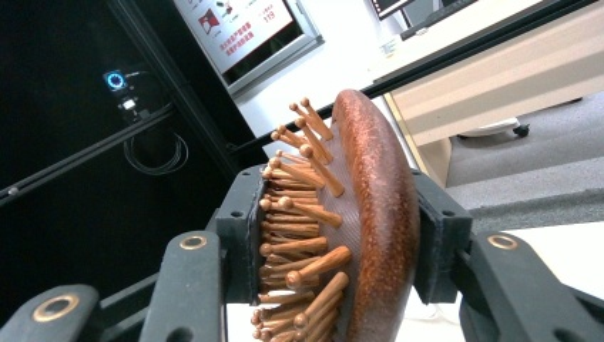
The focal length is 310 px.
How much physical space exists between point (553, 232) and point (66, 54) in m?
1.532

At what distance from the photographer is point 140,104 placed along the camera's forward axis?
132.5 cm

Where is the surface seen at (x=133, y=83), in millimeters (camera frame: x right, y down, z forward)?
(-715, -372, 1311)

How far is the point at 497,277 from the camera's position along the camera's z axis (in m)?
0.062

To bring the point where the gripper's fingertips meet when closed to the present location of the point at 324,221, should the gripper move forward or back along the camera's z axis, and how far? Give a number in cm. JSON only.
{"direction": "back", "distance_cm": 2.4}

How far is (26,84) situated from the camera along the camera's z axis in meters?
1.081

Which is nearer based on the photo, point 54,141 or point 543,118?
point 54,141

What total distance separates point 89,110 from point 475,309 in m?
1.456

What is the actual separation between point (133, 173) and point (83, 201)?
8.53 inches

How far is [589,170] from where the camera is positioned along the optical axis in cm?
116.0

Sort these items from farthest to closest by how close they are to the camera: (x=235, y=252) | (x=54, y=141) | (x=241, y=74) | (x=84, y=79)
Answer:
(x=241, y=74), (x=84, y=79), (x=54, y=141), (x=235, y=252)

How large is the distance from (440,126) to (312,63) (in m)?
0.601

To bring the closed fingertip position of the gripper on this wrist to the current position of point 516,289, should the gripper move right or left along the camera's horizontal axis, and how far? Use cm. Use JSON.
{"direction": "right", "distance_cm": 3.2}

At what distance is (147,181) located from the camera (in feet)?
4.416

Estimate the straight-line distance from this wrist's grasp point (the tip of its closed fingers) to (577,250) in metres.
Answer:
0.334

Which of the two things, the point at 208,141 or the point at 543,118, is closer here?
the point at 208,141

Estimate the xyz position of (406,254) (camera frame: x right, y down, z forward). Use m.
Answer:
(0.024, 0.019, 0.069)

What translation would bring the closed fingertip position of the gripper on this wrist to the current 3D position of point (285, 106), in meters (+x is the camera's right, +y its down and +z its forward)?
(-0.085, -0.322, 1.400)

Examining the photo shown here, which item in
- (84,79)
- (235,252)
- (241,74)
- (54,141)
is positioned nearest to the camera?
(235,252)

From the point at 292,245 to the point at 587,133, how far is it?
69.43 inches

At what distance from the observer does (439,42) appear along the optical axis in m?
1.035

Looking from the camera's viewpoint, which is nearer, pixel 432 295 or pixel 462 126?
pixel 432 295

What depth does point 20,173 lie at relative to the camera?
101.5 cm

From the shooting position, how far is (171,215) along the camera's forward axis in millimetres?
1397

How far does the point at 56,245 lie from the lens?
106.6 centimetres

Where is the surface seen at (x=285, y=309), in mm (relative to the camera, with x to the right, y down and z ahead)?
(-4, 40, 89)

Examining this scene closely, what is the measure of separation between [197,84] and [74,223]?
0.743 m
